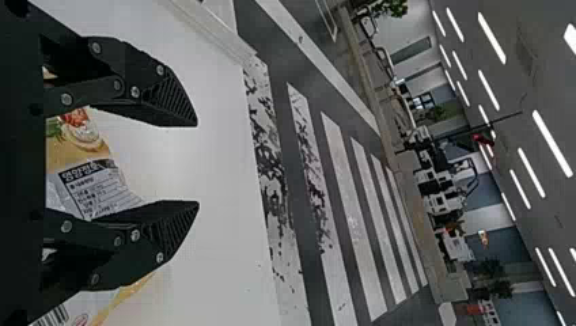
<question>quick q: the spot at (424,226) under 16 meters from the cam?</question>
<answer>yes</answer>
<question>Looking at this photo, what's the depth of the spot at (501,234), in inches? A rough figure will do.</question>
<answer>451 inches</answer>
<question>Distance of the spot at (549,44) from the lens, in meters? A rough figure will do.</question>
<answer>3.86 meters</answer>
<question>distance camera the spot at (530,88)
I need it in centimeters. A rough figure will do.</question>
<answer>501 centimeters</answer>
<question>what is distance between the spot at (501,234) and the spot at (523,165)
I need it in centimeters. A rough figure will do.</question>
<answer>568 centimeters</answer>
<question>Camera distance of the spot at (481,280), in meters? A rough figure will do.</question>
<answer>11.48 meters</answer>
